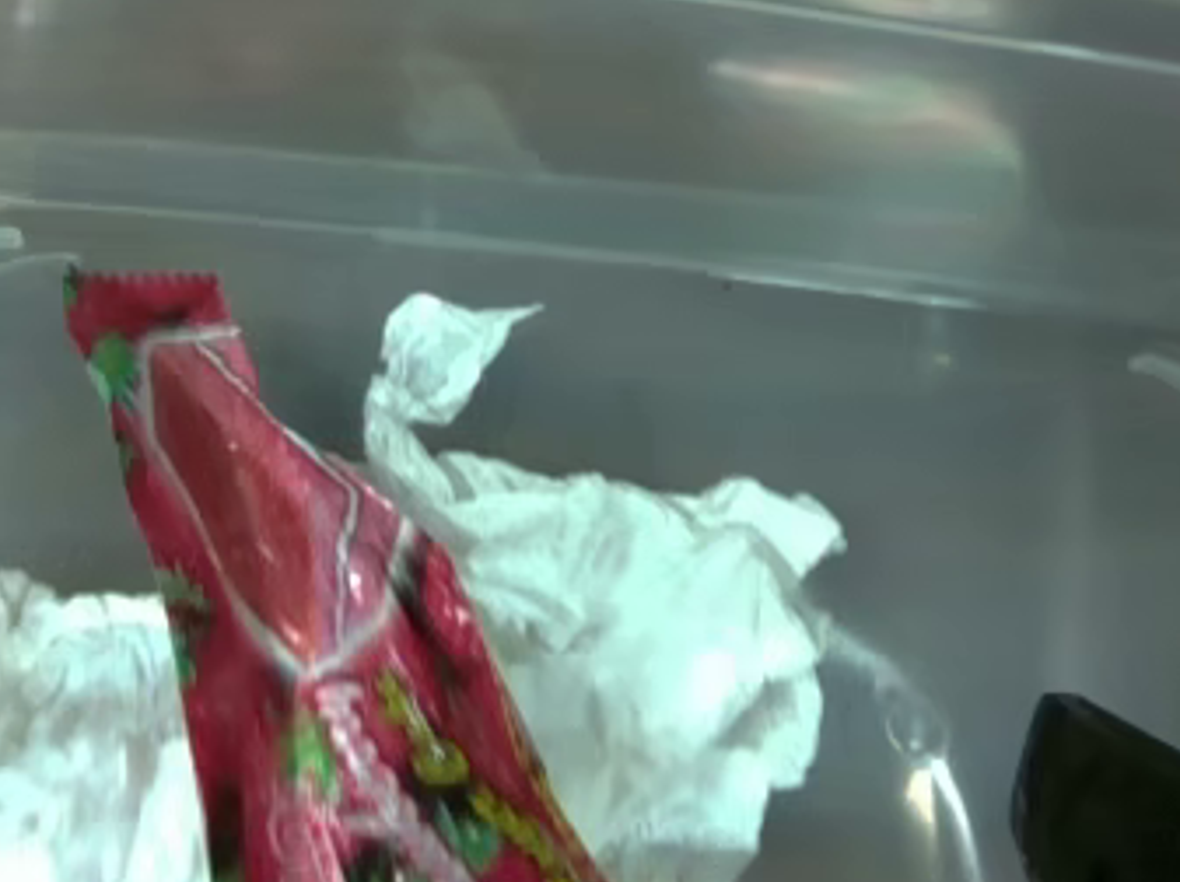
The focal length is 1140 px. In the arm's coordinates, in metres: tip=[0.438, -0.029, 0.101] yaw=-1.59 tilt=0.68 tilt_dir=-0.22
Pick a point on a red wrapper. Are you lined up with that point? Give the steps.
Red wrapper: pixel (393, 841)
Going straight down, the gripper lands at: (398, 690)
Gap right in the picture: about -0.001 m
Gap up in the picture: about -0.019 m
Picture right, in the arm's axes = (cos(yaw), sin(yaw)) = (cos(-1.59), sin(-1.59)) = (-0.019, -1.000)
Picture up, in the arm's axes = (-sin(yaw), cos(yaw)) = (1.000, -0.019)
Move = gap right * picture right + gap up * picture up = -0.001 * (-0.019, -1.000) + (-0.019) * (1.000, -0.019) = (-0.019, 0.001) m
Goal = tip + move = (0.438, -0.029) + (-0.019, 0.001) = (0.419, -0.028) m
Distance to move = sqrt((-0.019)^2 + 0.001^2) = 0.019 m
Lined up (within 0.02 m)? 0.019 < 0.02, so yes
